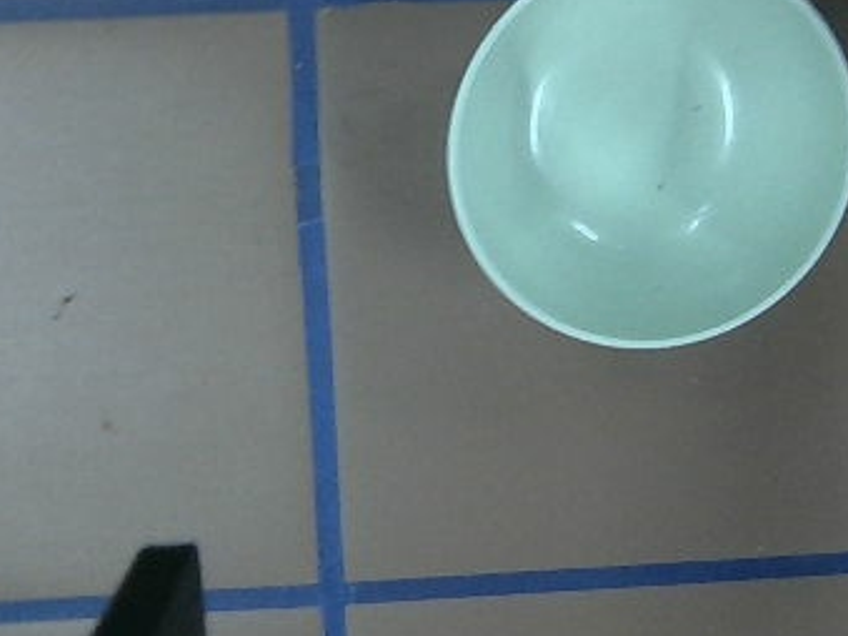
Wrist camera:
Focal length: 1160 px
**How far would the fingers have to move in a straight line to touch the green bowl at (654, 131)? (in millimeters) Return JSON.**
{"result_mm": 287}

